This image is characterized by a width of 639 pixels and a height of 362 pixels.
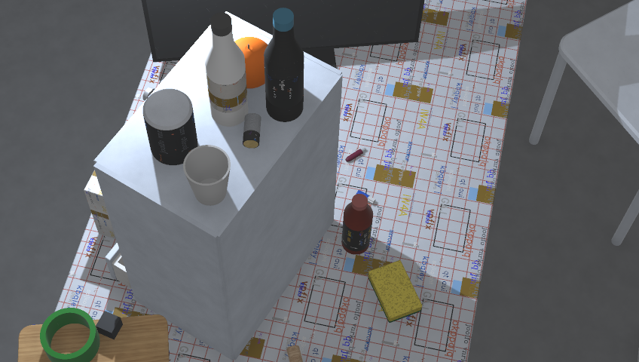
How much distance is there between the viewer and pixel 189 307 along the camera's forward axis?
6.543 feet

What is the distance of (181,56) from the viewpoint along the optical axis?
92.02 inches

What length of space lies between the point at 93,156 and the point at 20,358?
4.228 feet

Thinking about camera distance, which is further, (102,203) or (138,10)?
(138,10)

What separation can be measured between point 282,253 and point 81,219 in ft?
3.889

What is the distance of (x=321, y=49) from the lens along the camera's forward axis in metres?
2.368

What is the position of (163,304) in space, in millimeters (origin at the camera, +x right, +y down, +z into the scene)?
(-291, 231, 2070)

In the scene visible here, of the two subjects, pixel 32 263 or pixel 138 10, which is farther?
pixel 138 10

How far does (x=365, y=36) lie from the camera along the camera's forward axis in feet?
7.694

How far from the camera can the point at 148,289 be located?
2050 mm

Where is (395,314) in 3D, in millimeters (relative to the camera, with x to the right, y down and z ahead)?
(147, 257, 2125)

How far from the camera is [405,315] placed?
2.142 m

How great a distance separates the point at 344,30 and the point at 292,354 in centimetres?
69.1

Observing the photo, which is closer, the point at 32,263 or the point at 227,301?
the point at 227,301

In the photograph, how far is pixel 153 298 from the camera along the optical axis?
2078 millimetres

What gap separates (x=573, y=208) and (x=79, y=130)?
1428mm

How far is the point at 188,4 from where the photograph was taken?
2191 mm

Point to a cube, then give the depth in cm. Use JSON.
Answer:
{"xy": [109, 325], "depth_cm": 192.8}
